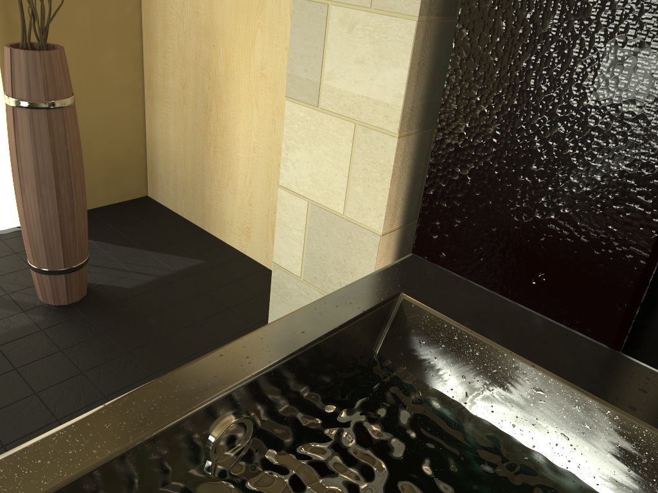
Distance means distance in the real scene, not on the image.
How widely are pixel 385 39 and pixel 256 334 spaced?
0.93 metres

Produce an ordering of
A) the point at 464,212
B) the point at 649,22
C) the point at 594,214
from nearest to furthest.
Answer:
the point at 649,22 → the point at 594,214 → the point at 464,212

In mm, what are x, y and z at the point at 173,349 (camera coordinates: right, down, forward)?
(-570, 411, 2092)

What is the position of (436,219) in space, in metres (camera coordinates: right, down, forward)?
(0.30, -0.05, 1.60)

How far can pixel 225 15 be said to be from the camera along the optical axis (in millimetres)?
2431

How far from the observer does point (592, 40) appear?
1.21m

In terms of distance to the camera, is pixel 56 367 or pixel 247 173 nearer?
pixel 56 367

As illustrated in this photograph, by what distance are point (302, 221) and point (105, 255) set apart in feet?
3.85

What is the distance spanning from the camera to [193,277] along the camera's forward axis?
2549mm

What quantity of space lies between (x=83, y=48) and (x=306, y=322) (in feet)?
7.44

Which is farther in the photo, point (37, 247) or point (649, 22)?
point (37, 247)

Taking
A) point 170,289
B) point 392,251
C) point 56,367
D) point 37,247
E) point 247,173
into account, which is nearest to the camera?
point 392,251

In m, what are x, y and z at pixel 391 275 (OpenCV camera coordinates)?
(0.13, 0.08, 1.23)

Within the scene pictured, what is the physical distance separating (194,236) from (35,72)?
1.21 m

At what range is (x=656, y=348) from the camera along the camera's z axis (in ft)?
5.15

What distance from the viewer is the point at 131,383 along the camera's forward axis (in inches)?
75.2

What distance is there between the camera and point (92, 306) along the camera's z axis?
2.27m

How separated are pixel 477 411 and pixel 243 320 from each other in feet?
4.62

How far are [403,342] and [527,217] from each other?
51 cm

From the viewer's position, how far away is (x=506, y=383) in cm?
102

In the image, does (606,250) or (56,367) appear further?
(56,367)

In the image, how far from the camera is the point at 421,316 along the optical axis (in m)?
1.14

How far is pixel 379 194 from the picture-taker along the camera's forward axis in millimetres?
1696
